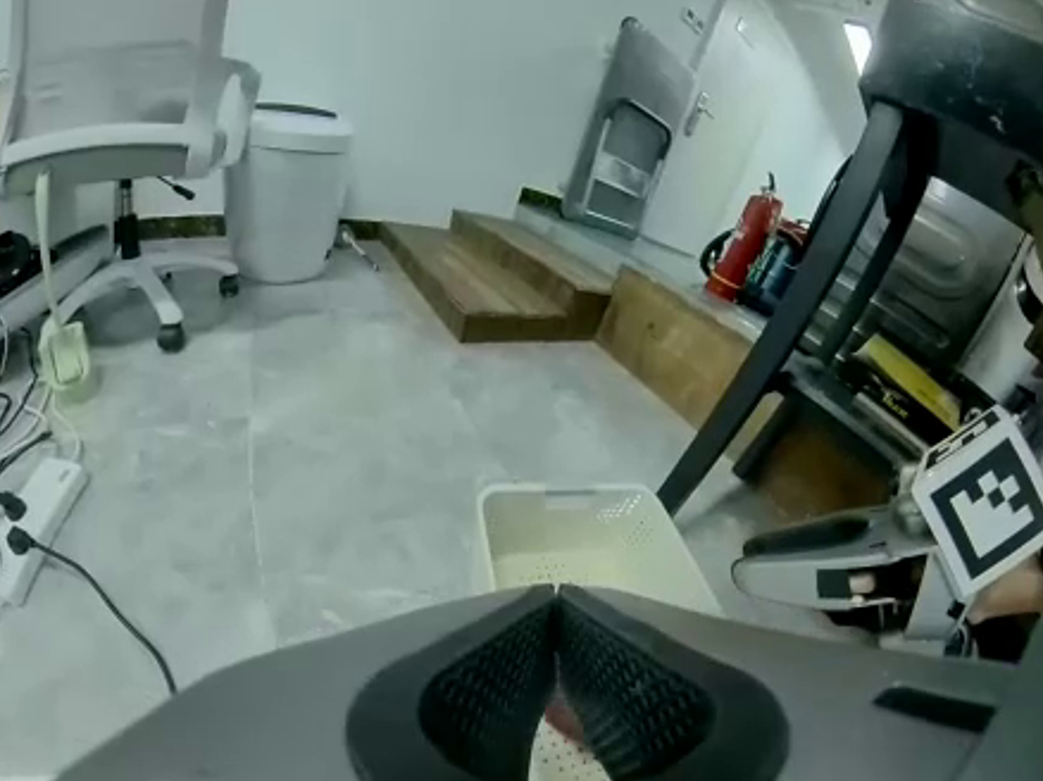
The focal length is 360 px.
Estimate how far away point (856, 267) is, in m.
0.826
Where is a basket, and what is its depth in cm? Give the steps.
Position in the image: (541, 536)
Endpoints: (481, 529), (687, 551)
Size in the image = √((687 - 481)² + (551 - 529)²) = 207 px
Physical size ≈ 27.0 cm
Distance from the camera = focal length × physical size / size in the image = 360 × 27.0 / 207 = 47.0 cm
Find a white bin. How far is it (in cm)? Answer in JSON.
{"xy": [284, 194], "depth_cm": 73.8}
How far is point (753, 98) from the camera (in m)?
2.112
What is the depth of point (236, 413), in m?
0.518
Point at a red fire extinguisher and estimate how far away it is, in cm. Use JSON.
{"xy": [765, 210], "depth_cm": 111.3}
